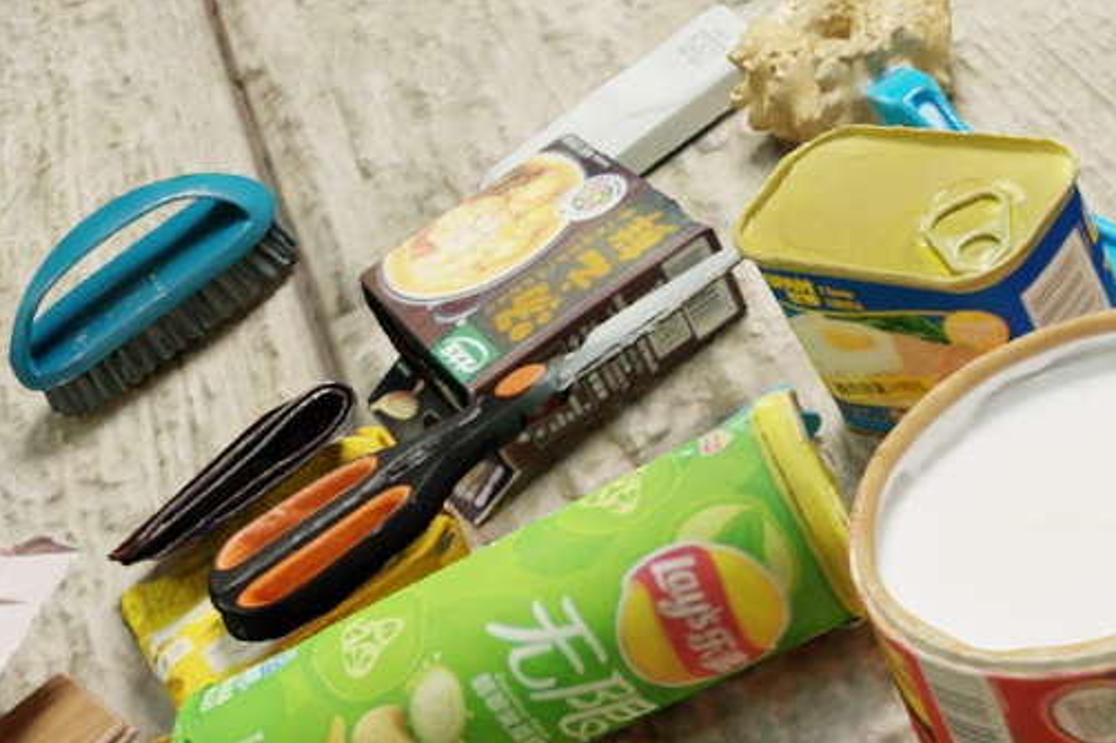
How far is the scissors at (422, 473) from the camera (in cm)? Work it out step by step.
Edge pixels: (222, 615), (742, 260)
Physical size across the view: about 20.4 cm
Apparent size = sqrt((742 - 222)^2 + (615 - 260)^2) = 630 px
Focal length: about 2040 px
Distance = focal length * physical size / apparent size = 2040 * 20.4 / 630 = 66.1 cm
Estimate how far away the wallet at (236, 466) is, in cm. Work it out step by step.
Edge pixels: (118, 563), (350, 385)
Physical size across the view: about 11.0 cm
Apparent size = sqrt((350 - 118)^2 + (563 - 385)^2) = 292 px
Distance = focal length * physical size / apparent size = 2040 * 11.0 / 292 = 76.8 cm
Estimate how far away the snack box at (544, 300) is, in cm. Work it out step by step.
Edge pixels: (386, 426), (673, 199)
Physical size across the view: about 13.6 cm
Apparent size = sqrt((673 - 386)^2 + (426 - 199)^2) = 366 px
Distance = focal length * physical size / apparent size = 2040 * 13.6 / 366 = 75.8 cm
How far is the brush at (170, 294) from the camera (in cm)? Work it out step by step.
Edge pixels: (11, 367), (269, 188)
Physical size across the view: about 14.1 cm
Apparent size = sqrt((269 - 11)^2 + (367 - 188)^2) = 314 px
Distance = focal length * physical size / apparent size = 2040 * 14.1 / 314 = 91.6 cm
